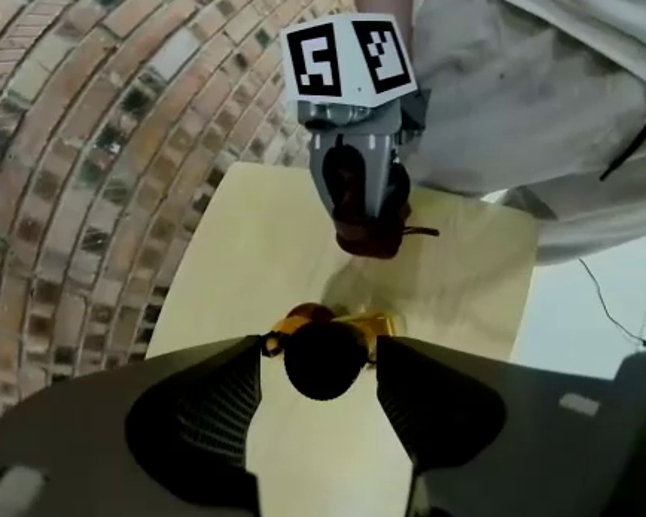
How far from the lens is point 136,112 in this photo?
283 millimetres

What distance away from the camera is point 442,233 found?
0.876 feet

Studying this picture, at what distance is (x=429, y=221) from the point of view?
0.278m

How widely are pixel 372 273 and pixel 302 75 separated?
238mm

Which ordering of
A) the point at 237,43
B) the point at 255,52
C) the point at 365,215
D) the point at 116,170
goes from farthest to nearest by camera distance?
the point at 255,52, the point at 237,43, the point at 116,170, the point at 365,215

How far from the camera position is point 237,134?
1.590 feet

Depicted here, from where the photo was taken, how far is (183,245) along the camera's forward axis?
0.473 metres

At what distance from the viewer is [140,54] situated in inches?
9.18

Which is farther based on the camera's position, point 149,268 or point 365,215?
point 149,268

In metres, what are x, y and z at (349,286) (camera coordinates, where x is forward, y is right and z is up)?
(0.304, 0.035, -0.039)

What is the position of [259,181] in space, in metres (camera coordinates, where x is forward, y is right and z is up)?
(0.434, -0.131, 0.159)

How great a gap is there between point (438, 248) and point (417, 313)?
8.5cm

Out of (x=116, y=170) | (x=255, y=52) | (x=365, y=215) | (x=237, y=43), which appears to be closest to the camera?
(x=365, y=215)

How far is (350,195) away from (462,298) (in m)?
0.179

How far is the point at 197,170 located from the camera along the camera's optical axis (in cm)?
43.6

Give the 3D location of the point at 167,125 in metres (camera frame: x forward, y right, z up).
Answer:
(0.343, -0.312, 0.258)

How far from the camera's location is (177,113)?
0.348m

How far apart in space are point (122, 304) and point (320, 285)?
43.7 centimetres

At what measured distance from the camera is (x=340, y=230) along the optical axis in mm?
211

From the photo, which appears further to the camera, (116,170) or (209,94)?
(209,94)

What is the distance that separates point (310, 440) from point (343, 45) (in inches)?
16.51

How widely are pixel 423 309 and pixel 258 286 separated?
253 mm

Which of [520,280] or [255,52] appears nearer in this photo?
[520,280]
